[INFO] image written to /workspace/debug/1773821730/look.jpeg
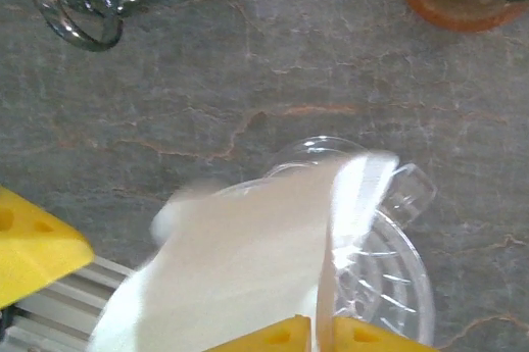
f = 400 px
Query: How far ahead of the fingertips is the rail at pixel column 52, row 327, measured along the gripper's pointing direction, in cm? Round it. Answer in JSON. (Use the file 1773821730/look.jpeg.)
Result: {"value_cm": 20}
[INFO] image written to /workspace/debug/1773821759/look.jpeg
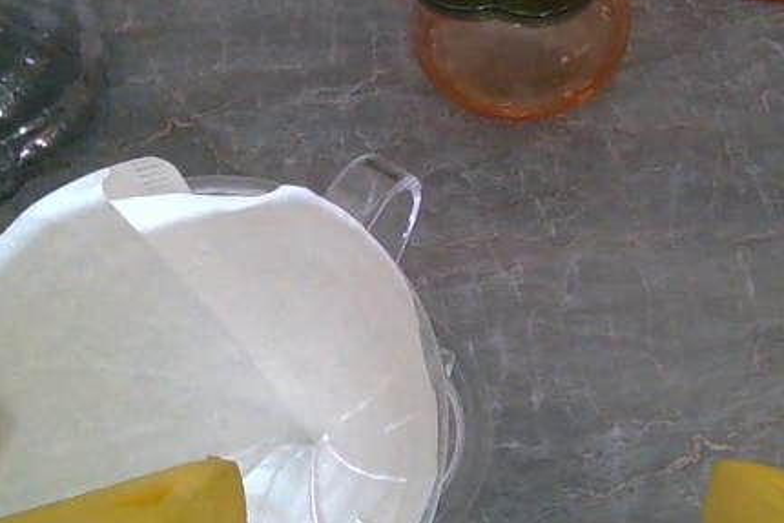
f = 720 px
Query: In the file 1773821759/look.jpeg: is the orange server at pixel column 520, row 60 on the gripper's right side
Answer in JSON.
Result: {"value": true}
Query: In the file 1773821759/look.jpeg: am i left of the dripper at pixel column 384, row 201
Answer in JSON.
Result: {"value": false}
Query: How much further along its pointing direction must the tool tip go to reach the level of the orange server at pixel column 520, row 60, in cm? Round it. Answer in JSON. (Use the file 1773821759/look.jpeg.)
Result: {"value_cm": 27}
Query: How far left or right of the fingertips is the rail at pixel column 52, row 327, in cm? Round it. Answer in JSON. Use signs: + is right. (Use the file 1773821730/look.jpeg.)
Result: {"right_cm": -25}
